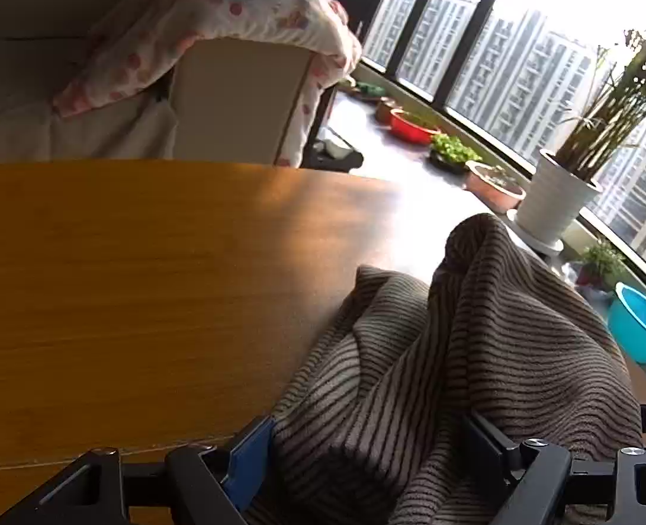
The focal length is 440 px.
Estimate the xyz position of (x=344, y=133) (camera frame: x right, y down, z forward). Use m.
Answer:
(0.109, -0.732, 2.430)

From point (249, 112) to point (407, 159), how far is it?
1750mm

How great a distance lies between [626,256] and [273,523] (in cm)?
216.1

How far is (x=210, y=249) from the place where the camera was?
28.1 centimetres

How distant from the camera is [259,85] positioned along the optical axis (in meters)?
0.732

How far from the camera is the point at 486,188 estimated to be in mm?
2128

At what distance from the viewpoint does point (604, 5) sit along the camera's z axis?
5.409ft

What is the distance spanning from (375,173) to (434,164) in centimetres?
58.6

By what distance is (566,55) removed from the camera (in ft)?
6.744

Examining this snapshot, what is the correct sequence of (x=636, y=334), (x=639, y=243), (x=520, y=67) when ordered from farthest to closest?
1. (x=520, y=67)
2. (x=639, y=243)
3. (x=636, y=334)

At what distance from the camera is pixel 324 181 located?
42.2 cm

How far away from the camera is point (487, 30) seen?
2527 millimetres

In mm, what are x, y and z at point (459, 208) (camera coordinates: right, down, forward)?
(151, -63, 481)

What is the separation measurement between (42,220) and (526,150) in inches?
104.01

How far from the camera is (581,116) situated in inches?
65.82

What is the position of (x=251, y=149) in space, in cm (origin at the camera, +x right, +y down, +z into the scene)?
(-13.6, -21.6, 81.8)

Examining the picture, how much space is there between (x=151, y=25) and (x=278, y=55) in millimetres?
225

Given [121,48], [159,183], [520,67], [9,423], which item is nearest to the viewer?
[9,423]

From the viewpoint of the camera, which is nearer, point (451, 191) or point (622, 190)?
point (451, 191)

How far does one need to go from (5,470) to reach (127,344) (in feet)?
0.289

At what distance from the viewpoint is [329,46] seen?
0.711m

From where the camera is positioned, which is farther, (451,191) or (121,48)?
(121,48)
